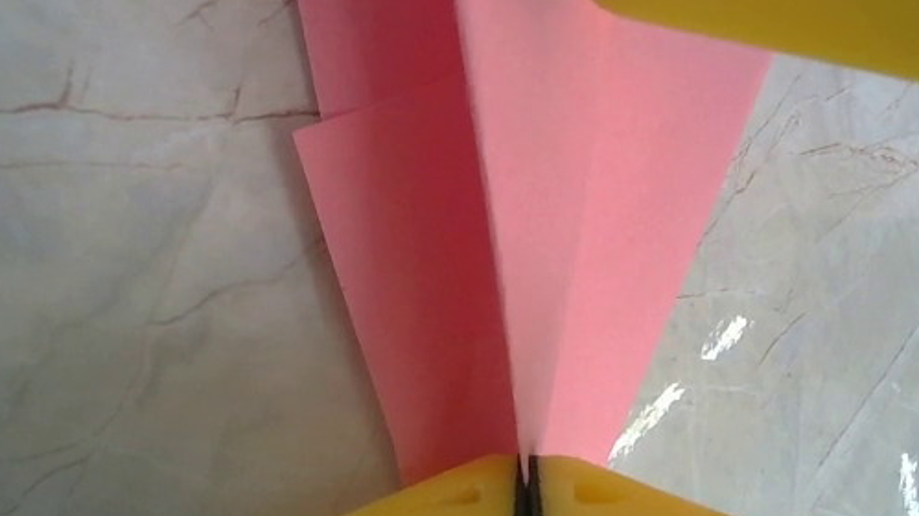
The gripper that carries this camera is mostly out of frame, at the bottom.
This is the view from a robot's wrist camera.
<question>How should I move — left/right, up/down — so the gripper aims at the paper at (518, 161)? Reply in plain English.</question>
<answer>Move 0.1 centimeters left and 3.9 centimeters up to align with the paper at (518, 161).</answer>
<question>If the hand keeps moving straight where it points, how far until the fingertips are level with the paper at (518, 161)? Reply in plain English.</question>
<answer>About 1.8 centimeters.</answer>
